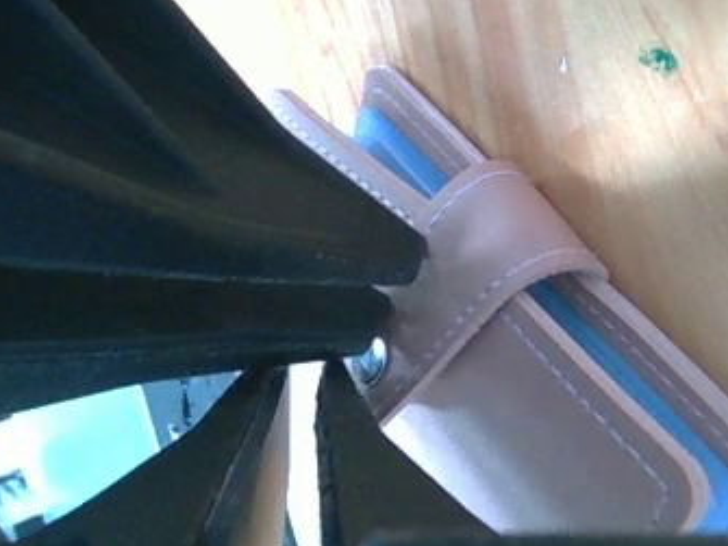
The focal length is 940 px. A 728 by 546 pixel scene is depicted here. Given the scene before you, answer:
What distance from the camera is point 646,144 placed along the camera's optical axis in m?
0.127

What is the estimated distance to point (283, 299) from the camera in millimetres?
135

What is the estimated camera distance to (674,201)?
126 mm

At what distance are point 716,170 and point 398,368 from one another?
53 millimetres

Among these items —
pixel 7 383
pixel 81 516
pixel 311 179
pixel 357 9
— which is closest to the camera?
pixel 81 516

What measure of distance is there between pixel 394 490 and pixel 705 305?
5.8 centimetres

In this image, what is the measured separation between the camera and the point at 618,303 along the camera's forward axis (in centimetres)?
13.5

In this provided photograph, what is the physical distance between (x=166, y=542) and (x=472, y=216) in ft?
0.254

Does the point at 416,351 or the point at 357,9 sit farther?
the point at 357,9

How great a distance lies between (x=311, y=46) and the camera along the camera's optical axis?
193 millimetres

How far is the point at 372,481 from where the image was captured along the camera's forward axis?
0.093 metres

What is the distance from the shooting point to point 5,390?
0.367 feet

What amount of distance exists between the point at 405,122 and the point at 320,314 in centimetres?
4.3

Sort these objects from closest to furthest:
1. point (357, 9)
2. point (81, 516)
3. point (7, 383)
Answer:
point (81, 516)
point (7, 383)
point (357, 9)

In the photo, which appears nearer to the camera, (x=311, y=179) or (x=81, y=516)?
(x=81, y=516)

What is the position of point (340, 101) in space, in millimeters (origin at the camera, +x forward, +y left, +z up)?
(190, 5, 35)

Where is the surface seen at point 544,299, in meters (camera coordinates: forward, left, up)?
(0.140, -0.027, -0.004)

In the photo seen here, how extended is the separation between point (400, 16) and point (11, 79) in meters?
0.077

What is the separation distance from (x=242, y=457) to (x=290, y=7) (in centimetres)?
12.1

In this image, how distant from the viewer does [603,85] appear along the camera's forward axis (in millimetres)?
130

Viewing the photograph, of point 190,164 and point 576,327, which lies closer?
point 190,164

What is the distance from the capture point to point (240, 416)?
114 millimetres

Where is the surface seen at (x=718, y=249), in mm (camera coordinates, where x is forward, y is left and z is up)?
(122, -46, 3)
